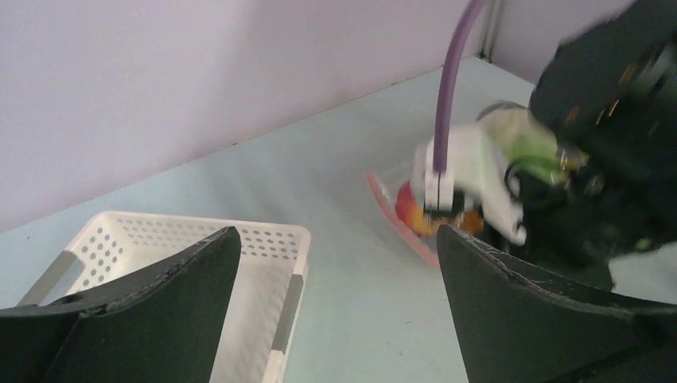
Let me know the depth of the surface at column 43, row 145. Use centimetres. 52.3 centimeters.
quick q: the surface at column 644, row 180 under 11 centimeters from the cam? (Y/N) N.
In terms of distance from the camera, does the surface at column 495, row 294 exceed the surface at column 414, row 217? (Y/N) N.
